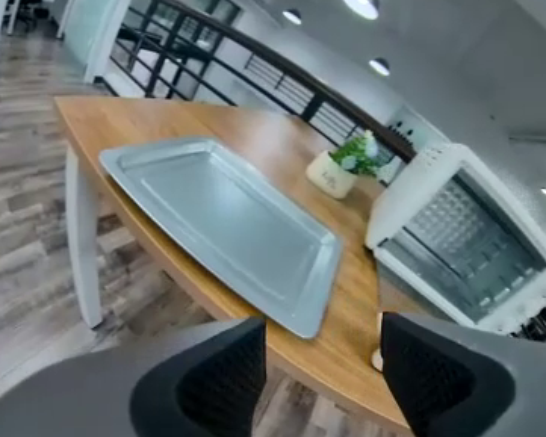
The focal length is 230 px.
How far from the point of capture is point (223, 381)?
0.08 metres

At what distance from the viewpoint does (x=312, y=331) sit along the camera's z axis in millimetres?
219

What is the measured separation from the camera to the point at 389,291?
374mm

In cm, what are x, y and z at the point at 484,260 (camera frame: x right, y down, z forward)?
(56.2, 13.1, 45.0)

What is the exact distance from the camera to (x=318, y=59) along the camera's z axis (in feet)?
16.09

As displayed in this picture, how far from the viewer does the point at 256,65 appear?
219.82 inches

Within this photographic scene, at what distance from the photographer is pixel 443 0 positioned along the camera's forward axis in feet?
5.81

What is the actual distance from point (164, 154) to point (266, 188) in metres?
0.17

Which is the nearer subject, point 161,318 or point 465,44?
point 161,318

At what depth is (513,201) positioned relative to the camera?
9.94 inches

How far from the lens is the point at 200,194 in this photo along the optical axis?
0.32 meters

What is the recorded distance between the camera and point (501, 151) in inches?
135.57

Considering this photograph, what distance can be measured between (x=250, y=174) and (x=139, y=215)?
202 mm

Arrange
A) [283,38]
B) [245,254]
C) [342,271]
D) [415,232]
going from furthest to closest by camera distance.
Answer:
[283,38] → [415,232] → [342,271] → [245,254]

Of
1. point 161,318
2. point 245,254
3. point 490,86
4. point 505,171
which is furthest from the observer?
point 505,171

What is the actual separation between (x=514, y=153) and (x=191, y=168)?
6328 millimetres

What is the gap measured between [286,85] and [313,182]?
19.632ft

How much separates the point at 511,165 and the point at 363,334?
6158 mm

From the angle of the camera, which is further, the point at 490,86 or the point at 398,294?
the point at 490,86

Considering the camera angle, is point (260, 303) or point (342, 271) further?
point (342, 271)

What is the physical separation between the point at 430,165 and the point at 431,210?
264 millimetres

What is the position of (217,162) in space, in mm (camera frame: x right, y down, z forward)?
(-100, -96, 398)

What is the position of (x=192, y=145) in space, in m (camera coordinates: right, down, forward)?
(-0.142, -0.123, 0.387)
